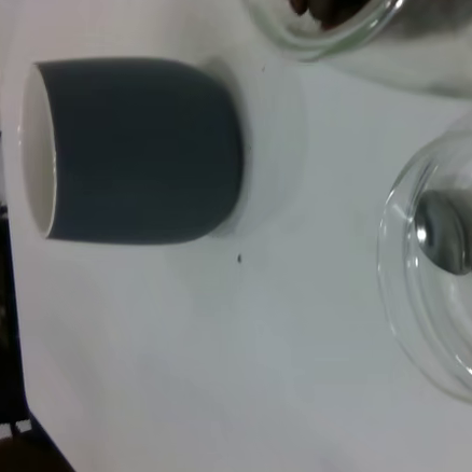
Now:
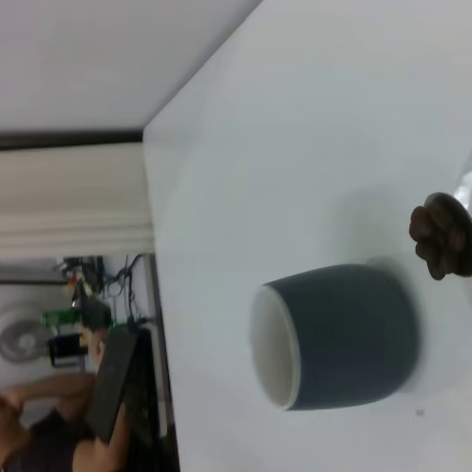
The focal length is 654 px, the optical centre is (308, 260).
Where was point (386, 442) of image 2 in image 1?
[205, 301]
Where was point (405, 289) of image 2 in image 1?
[232, 97]
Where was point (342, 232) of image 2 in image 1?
[170, 38]
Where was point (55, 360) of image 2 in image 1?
out of view
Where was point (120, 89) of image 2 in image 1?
out of view
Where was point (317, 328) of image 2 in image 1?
[93, 118]
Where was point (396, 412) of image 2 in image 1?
[216, 261]
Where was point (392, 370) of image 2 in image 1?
[202, 194]
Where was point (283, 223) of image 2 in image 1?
[114, 43]
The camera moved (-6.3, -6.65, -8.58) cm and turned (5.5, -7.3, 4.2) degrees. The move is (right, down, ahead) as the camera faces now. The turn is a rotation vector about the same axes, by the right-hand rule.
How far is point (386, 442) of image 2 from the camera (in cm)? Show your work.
Match in image 1: (205, 301)
Lens distortion: small
With the camera's turn undone = (205, 301) rotated by (-5.5, 7.3, -4.2) degrees = (294, 368)
Shift in x = 294 - 386 = -92 px
Pixels from centre = 294 - 308 = -14 px
Depth = (focal length · move right - pixels from centre · move ahead) / shift = (654 · (-6.3) - (-14) · (-8.58)) / (-92) = (-4120.2 - 120.12) / (-92) = -4240.32 / (-92) = 46.1 cm
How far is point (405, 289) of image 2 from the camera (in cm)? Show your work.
Match in image 1: (232, 97)
Lens distortion: small
With the camera's turn undone = (232, 97) rotated by (-5.5, 7.3, -4.2) degrees = (307, 166)
Shift in y = 166 - 289 = -123 px
Pixels from centre = 166 - 260 = -94 px
Depth = (focal length · move down - pixels from centre · move ahead) / shift = (654 · (-6.65) - (-94) · (-8.58)) / (-123) = (-4349.1 - 806.52) / (-123) = -5155.62 / (-123) = 41.9 cm
